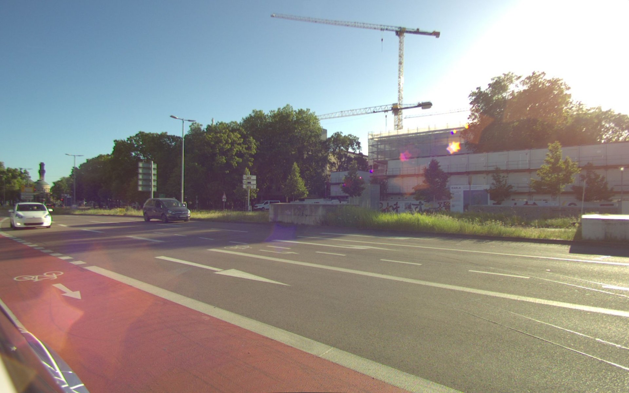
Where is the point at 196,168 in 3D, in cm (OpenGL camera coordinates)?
(-2013, 475, -5832)

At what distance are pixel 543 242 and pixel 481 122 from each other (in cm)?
4914

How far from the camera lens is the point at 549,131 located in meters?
48.2

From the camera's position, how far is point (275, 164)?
75549 mm

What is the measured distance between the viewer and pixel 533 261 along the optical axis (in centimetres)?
718

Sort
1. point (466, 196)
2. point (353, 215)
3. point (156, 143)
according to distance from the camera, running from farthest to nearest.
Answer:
point (156, 143)
point (466, 196)
point (353, 215)

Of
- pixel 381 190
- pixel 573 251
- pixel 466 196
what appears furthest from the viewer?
pixel 381 190

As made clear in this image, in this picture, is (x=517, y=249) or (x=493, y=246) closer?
(x=517, y=249)

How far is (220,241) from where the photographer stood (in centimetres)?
1200

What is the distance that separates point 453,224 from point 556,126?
5107 cm

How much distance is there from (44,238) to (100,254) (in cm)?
711

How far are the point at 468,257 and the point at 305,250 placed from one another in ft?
14.3

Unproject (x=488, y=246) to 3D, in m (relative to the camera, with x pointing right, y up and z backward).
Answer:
(5.35, -1.48, -9.79)

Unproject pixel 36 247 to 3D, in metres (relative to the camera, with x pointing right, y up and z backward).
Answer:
(-9.38, -1.74, -11.24)

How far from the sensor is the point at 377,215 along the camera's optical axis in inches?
593

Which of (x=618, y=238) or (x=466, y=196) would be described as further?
(x=466, y=196)

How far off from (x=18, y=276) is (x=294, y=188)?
34.4m

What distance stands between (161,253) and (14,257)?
3.98m

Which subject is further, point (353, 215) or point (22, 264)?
point (353, 215)

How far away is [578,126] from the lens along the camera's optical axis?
156ft

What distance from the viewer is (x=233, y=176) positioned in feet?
207

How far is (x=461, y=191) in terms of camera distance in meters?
45.4

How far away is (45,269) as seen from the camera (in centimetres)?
742
